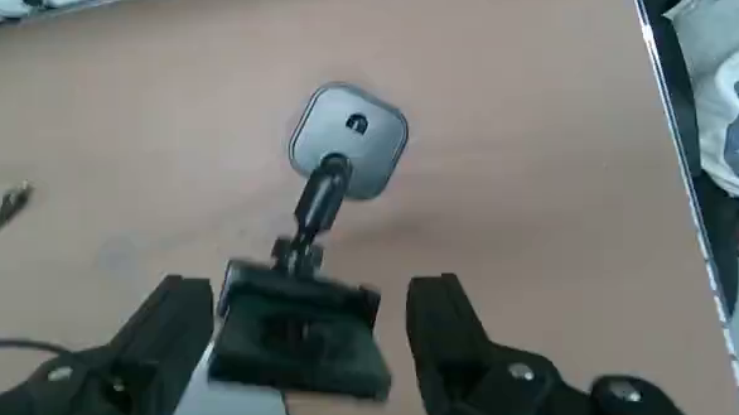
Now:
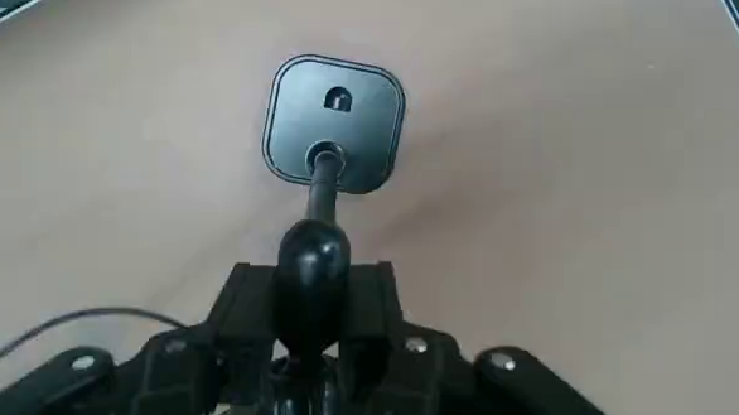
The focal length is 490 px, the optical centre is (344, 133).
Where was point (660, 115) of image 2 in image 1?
[604, 206]
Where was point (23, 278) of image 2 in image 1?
[75, 192]
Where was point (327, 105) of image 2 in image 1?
[348, 124]
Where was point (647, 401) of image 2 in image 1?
out of view
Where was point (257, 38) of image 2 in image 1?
[309, 61]
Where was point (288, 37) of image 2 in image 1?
[332, 66]
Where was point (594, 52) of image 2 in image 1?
[564, 142]
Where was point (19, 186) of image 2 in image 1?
[96, 121]
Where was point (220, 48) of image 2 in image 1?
[278, 60]
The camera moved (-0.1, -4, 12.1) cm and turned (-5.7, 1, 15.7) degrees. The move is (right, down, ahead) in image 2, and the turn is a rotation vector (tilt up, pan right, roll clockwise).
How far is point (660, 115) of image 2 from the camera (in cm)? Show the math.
Match in image 1: (604, 206)
Lens distortion: small
With the camera's turn undone = (604, 206) rotated by (5.7, -1, -15.7) degrees = (596, 86)
Shift in x = 596 - 660 = -64 px
Pixels from centre = 596 - 344 = 252 px
Depth = (focal length * move right - pixels from centre * move ahead) / shift = (490 * (-0.1) - 252 * 12.1) / (-64) = (-49 - 3049.2) / (-64) = -3098.2 / (-64) = 48.4 cm
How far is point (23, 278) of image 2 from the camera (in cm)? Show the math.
Match in image 1: (75, 192)
Lens distortion: small
With the camera's turn undone = (75, 192) rotated by (5.7, -1, -15.7) degrees = (87, 215)
Shift in x = 87 - 23 = 64 px
Pixels from centre = 87 - 344 = -257 px
Depth = (focal length * move right - pixels from centre * move ahead) / shift = (490 * (-0.1) - (-257) * 12.1) / 64 = (-49 - (-3109.7)) / 64 = 3060.7 / 64 = 47.8 cm
